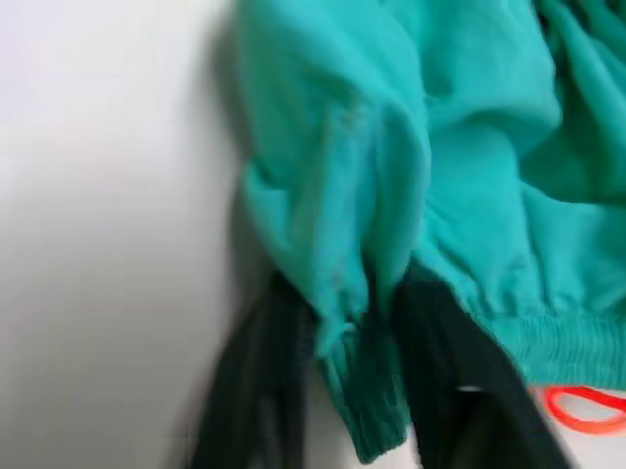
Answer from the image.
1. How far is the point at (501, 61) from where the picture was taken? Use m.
0.100m.
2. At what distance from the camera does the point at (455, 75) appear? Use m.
0.098m.
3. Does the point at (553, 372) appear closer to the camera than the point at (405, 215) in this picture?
Nope.
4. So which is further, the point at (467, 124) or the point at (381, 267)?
The point at (467, 124).
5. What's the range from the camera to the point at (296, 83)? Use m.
0.078m.
